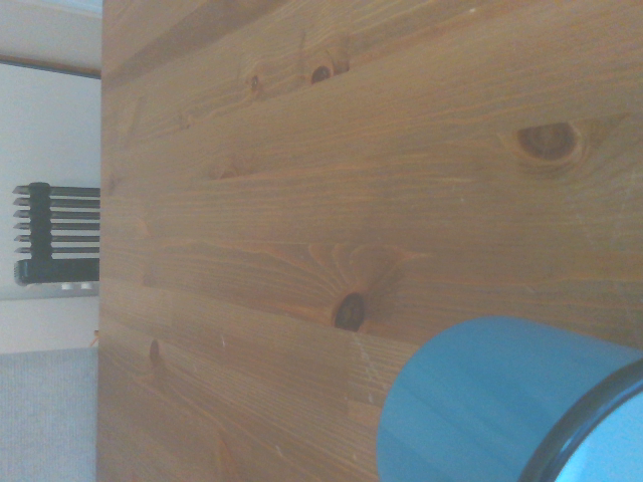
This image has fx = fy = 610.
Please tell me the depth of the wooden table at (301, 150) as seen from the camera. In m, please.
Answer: Depth: 0.37 m.
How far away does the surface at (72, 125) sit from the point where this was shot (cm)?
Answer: I'd say 200 cm.
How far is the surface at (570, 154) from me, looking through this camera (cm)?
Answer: I'd estimate 22 cm.
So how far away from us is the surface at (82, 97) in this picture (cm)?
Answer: Its depth is about 201 cm.
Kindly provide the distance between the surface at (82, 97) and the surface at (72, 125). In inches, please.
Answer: The distance is about 4 in.
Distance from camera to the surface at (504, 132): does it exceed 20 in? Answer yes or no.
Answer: No.
